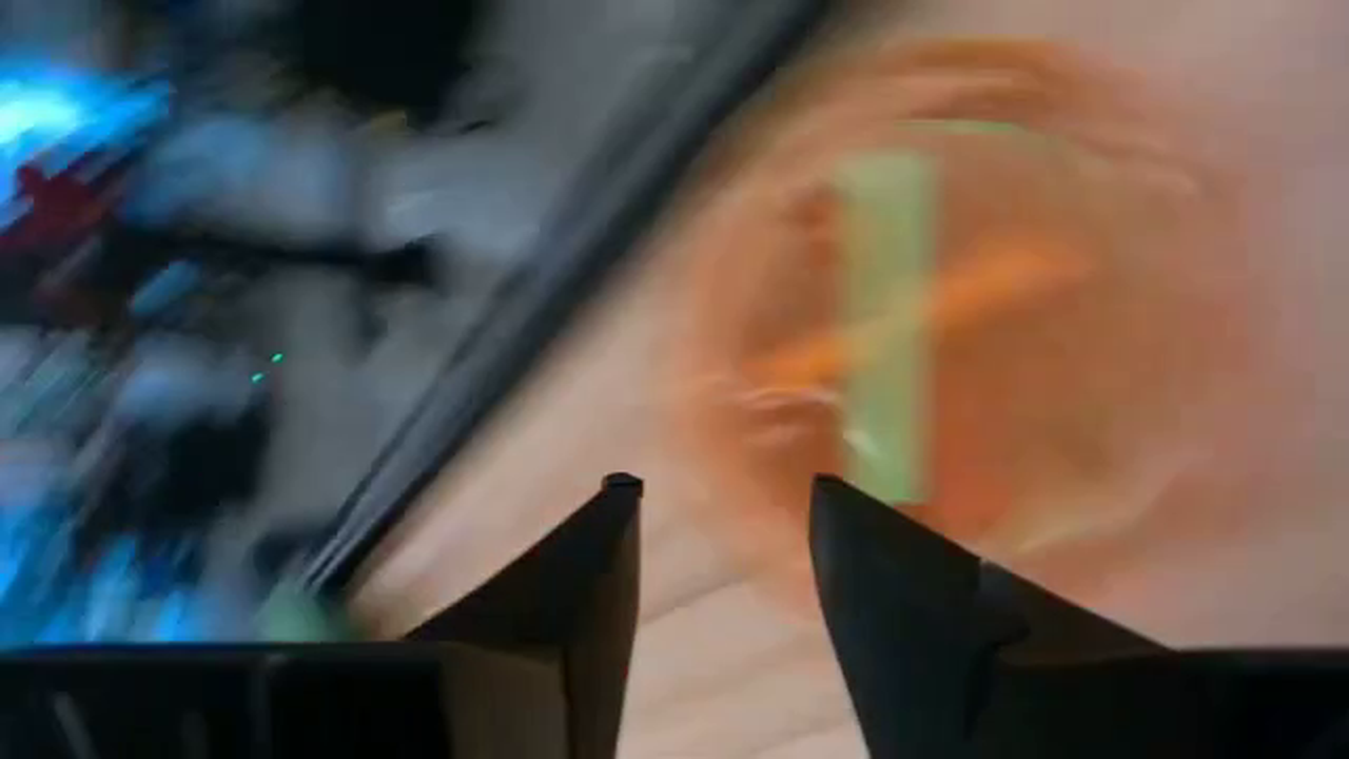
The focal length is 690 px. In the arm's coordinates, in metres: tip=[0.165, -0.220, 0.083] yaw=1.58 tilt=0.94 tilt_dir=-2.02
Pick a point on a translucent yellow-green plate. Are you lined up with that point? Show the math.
Translucent yellow-green plate: at (896, 317)
Where the gripper would land, going straight down: (1020, 459)
Offset right in the picture ≈ -0.037 m
Offset up in the picture ≈ 0.039 m
Picture right, in the arm's axes = (cos(yaw), sin(yaw)) = (cos(1.58), sin(1.58)) = (-0.009, 1.000)
Picture up, in the arm's axes = (-sin(yaw), cos(yaw)) = (-1.000, -0.009)
Move = offset right × picture right + offset up × picture up = -0.037 × (-0.009, 1.000) + 0.039 × (-1.000, -0.009) = (-0.039, -0.037) m
Goal = tip + move = (0.165, -0.220) + (-0.039, -0.037) = (0.126, -0.257) m
Distance to move = √((-0.039)² + (-0.037)²) = 0.054 m
Lined up (within 0.02 m)? 0.054 ≥ 0.02, so no
